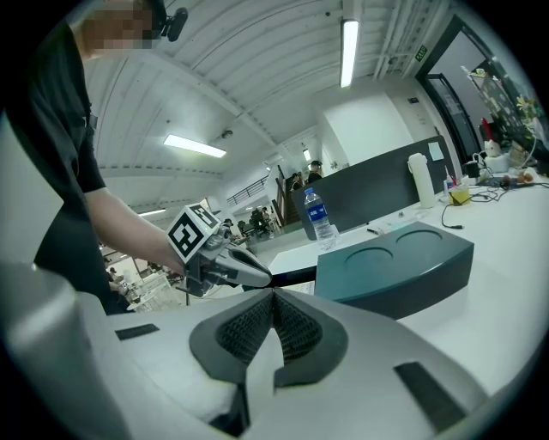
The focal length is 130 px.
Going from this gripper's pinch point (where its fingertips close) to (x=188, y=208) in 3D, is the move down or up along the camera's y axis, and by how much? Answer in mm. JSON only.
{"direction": "up", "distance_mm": 74}

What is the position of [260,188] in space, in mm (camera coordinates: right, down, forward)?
(-447, -1017, 3895)

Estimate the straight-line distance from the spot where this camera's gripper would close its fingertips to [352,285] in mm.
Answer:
121

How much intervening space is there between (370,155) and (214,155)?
282.8cm

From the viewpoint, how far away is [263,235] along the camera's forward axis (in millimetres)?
3962

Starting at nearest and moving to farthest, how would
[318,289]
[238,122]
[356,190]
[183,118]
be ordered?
[318,289]
[356,190]
[183,118]
[238,122]

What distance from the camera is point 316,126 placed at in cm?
296.4

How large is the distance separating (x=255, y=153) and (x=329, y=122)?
218.1 cm

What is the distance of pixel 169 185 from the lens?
2824mm

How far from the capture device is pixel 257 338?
0.075m

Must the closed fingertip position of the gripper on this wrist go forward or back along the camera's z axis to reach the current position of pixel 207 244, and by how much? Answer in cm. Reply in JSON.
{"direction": "forward", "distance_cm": 8.5}

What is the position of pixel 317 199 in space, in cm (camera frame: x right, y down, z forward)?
(14.7, -7.5, 42.9)

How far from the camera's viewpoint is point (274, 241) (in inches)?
146.97

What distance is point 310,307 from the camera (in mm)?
69

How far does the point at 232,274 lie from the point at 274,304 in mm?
125

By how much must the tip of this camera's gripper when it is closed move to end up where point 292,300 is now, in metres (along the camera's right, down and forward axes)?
(0.019, 0.001, -0.026)

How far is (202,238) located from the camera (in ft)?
0.569

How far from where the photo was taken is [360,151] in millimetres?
1896

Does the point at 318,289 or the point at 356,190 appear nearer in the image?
the point at 318,289

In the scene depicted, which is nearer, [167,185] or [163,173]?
[163,173]

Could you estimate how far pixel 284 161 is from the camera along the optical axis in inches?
161.85

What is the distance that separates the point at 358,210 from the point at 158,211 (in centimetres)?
486.6

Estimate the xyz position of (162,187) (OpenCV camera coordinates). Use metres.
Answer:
(-2.960, -0.896, 2.734)

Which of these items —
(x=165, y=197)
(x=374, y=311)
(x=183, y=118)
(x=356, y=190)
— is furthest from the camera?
(x=165, y=197)

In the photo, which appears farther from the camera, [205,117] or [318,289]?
[205,117]

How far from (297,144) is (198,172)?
3069 millimetres

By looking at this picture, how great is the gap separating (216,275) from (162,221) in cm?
521.7
